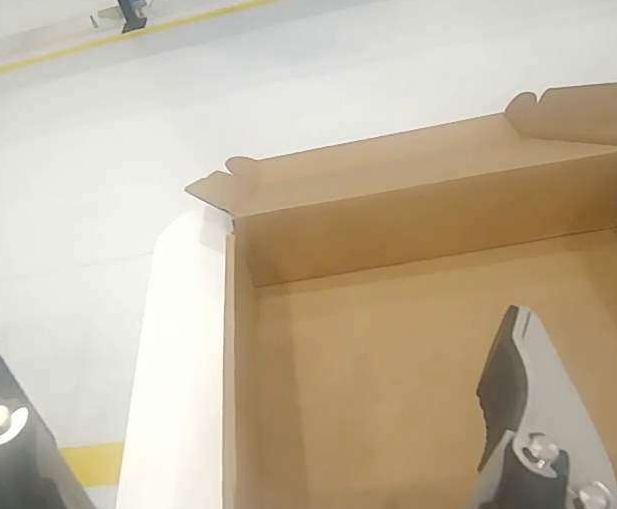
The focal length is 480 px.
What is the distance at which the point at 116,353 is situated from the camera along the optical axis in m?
1.281

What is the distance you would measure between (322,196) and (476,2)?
2.411 m

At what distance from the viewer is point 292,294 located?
1.319 feet

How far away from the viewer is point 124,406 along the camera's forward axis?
116.7cm

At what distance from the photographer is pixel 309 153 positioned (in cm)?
61.9

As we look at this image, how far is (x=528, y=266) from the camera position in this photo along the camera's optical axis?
389 millimetres

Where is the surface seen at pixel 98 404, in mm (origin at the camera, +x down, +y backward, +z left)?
(389, -1180, 546)

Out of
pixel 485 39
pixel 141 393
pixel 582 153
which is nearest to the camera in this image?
pixel 141 393

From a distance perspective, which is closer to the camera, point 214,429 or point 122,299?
point 214,429

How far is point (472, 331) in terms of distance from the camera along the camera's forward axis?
14.01 inches

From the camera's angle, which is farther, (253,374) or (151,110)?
(151,110)

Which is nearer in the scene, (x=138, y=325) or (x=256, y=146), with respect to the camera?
(x=138, y=325)

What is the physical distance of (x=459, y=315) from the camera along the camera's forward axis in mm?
367

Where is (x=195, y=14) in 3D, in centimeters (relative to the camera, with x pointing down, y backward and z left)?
(-143.0, -287.8, 67.3)

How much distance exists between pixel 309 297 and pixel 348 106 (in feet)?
5.457

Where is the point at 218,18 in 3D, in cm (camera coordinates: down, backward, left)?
(-134.6, -276.9, 51.4)

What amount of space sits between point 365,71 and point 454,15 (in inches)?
23.22

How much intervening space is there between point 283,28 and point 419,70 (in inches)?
34.42

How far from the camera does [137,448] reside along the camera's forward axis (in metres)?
0.322

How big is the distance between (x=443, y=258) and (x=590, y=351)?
4.97 inches

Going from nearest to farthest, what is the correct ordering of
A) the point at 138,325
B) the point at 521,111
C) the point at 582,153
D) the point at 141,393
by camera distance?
the point at 141,393 → the point at 582,153 → the point at 521,111 → the point at 138,325

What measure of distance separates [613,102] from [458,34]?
6.570 ft

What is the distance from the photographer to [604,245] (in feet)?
1.285
